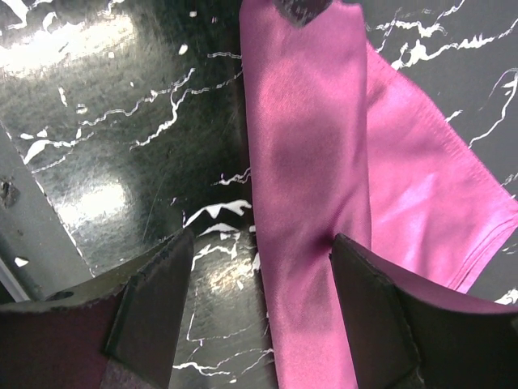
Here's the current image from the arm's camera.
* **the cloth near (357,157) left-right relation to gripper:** Right.
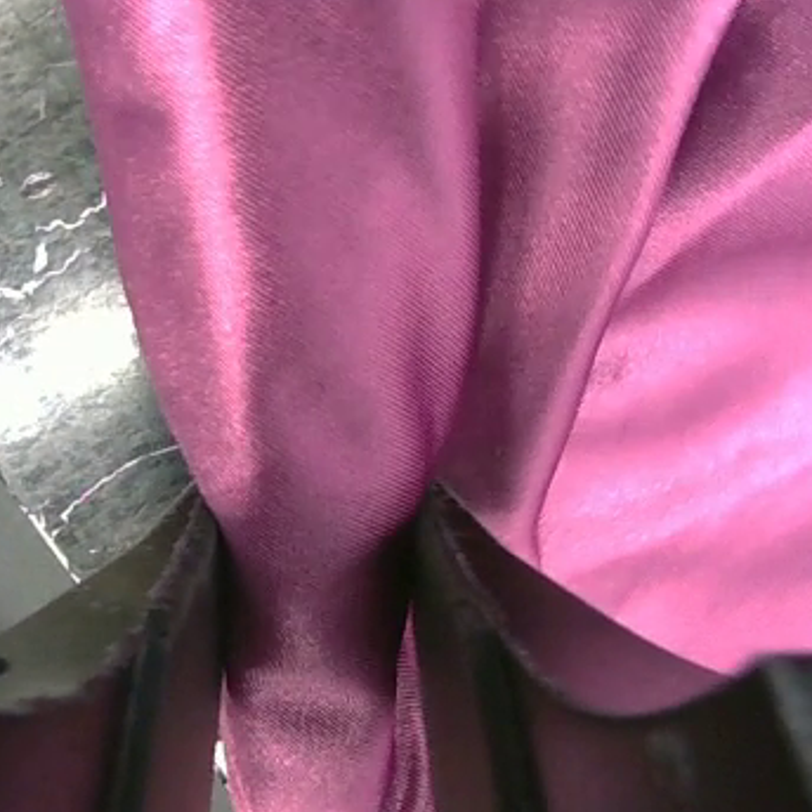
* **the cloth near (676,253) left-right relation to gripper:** Right.
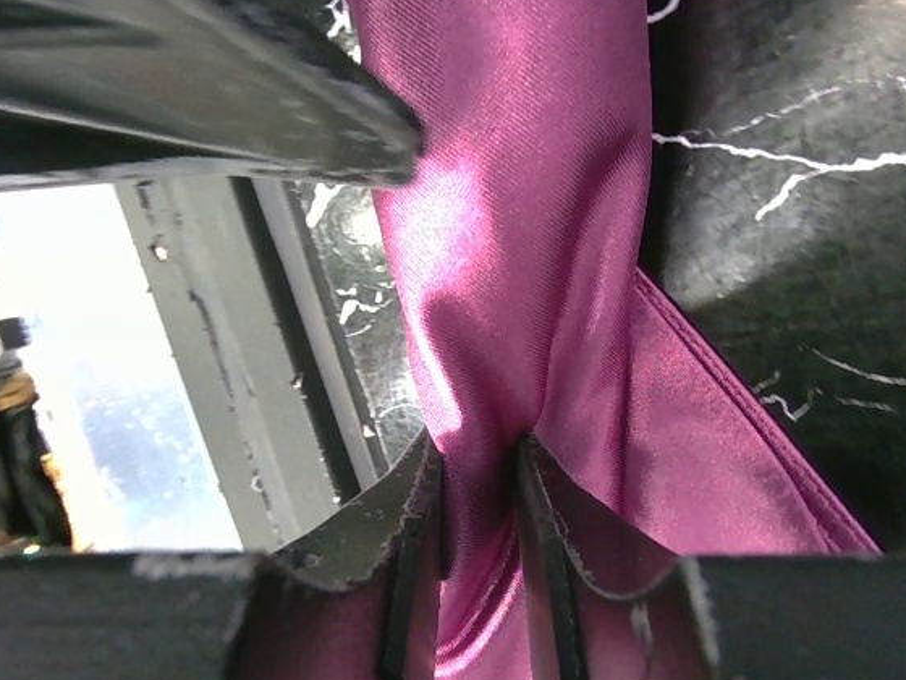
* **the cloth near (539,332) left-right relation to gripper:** Right.
